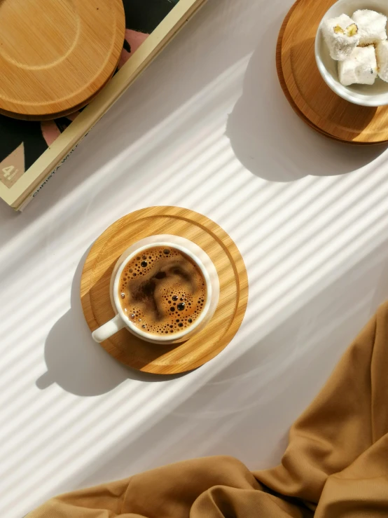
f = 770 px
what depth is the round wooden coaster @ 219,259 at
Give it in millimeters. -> Around 519 mm.
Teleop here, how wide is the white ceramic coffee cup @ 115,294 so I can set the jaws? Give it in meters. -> Probably around 0.070 m.
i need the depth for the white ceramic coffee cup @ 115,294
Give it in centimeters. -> Looks like 49.3 cm.
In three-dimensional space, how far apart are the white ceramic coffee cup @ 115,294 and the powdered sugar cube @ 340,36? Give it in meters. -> Somewhere around 0.215 m.
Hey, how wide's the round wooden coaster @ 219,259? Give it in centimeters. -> Looks like 11.2 cm.
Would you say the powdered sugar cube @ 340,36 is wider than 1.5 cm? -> yep
